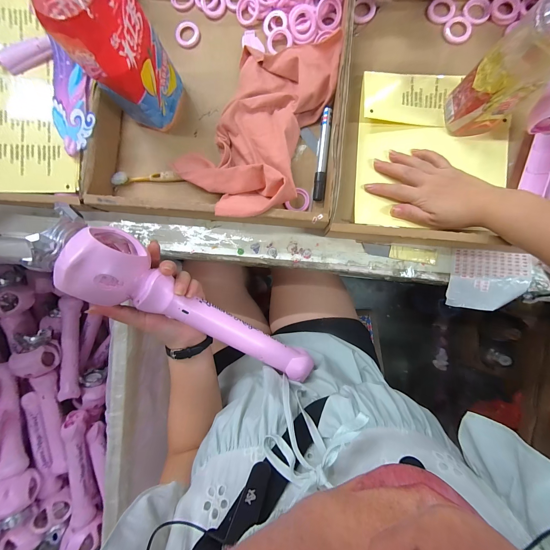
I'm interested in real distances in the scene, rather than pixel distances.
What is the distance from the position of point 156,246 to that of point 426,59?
476 mm

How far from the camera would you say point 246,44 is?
37.7cm

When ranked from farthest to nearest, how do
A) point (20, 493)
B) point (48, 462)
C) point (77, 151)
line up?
1. point (48, 462)
2. point (20, 493)
3. point (77, 151)

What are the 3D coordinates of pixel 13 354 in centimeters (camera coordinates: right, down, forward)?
(-59.9, 18.3, 56.9)

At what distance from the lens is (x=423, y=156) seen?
353 millimetres

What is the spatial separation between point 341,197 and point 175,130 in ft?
0.913

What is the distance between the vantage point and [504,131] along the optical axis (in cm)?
35.5

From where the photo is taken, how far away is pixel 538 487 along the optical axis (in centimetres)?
14.6

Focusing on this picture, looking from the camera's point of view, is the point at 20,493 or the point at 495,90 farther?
the point at 20,493

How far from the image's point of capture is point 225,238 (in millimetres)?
390

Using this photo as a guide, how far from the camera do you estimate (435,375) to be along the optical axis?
0.988 metres

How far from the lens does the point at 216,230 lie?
0.390 m

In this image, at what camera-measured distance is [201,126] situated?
0.387 m

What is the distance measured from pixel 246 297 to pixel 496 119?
1.646ft

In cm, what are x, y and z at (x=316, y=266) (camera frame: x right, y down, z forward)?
(6.4, -1.2, 38.2)

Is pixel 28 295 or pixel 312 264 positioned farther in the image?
pixel 28 295

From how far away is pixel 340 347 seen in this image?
1.424 ft

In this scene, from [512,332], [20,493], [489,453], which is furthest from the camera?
[512,332]

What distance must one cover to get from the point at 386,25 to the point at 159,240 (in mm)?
472

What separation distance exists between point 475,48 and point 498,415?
82.2cm

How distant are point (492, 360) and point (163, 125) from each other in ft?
3.615

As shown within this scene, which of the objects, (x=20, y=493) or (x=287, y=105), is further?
(x=20, y=493)

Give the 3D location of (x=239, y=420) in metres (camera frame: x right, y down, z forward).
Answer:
(-0.040, 0.163, 0.278)
